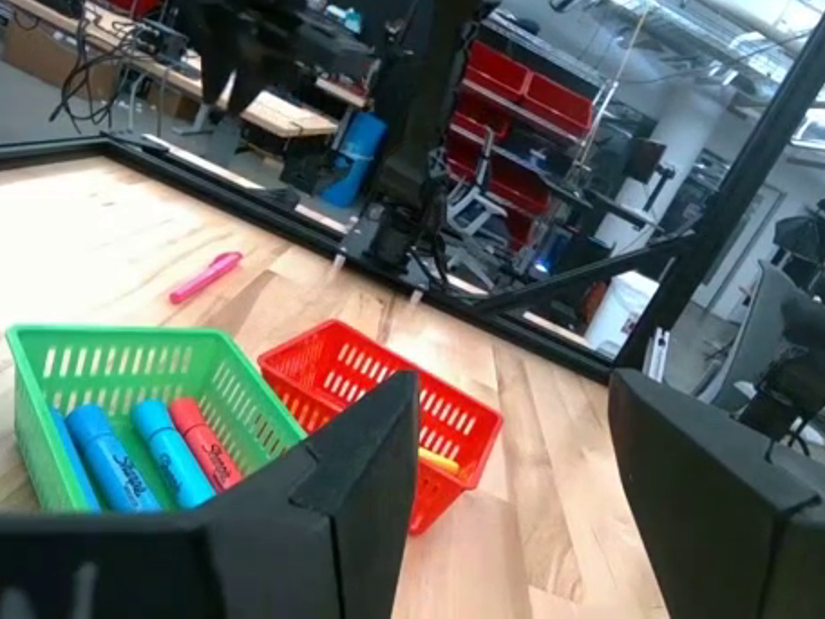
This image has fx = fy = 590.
How close are the fingertips to the green basket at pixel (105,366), distance-wise? No need to be exact. Write numbers in words.
Two hundred eighty-nine millimetres

In the left-right direction, how far is the blue marker at pixel (181,473) from the fingers? No need to be exact. Write numbers in words.
Left one hundred fifty-five millimetres

What's the approach distance from the fingertips to the blue marker at pixel (181,473)? No need to be exact. Write numbers in words.
One hundred fifty millimetres

For the gripper to line up with the blue marker at pixel (181,473), what vertical move in the tool frame is needed? No need to be exact. Write numbers in words.
Down one hundred twenty-nine millimetres

